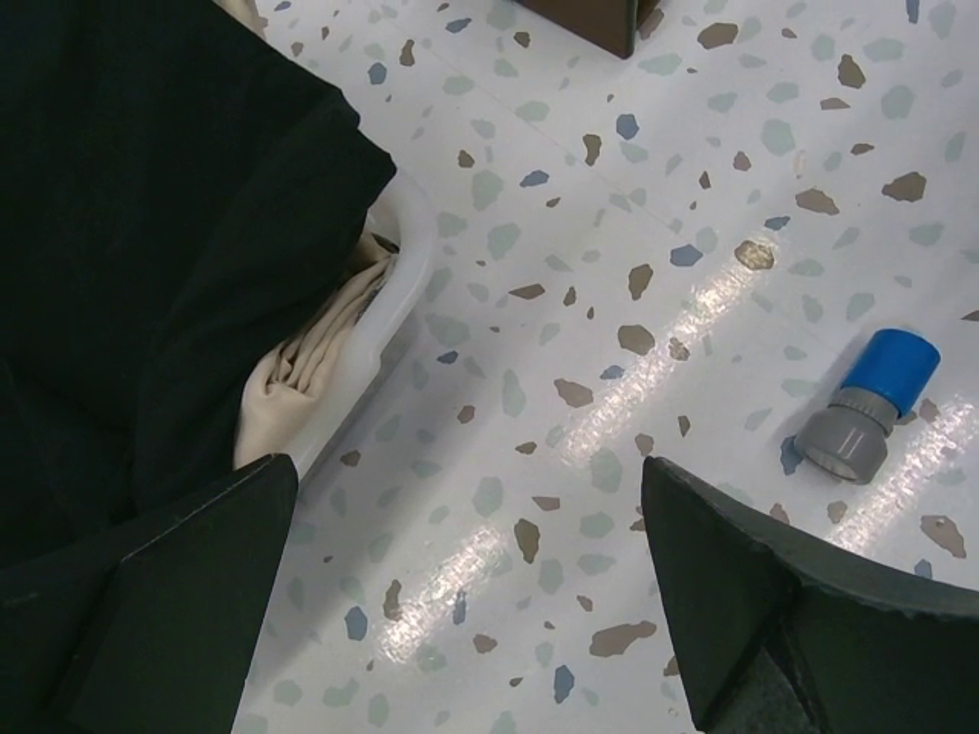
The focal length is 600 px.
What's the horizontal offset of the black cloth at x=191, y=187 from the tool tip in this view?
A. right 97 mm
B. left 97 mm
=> B.
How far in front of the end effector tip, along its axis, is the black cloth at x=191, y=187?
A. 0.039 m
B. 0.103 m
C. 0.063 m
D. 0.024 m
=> B.
